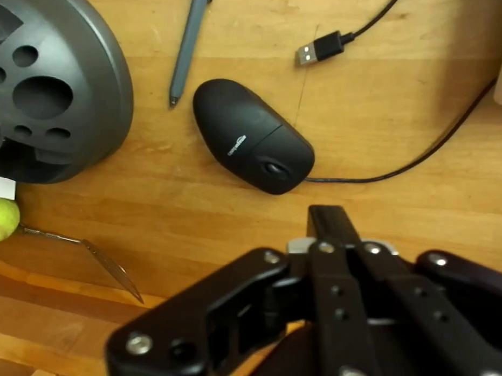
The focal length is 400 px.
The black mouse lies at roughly 287 millimeters from the camera.
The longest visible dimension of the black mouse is 105 millimeters.
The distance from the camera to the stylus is 289 millimeters.
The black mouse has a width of 58 millimeters.
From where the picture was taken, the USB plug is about 259 millimeters away.
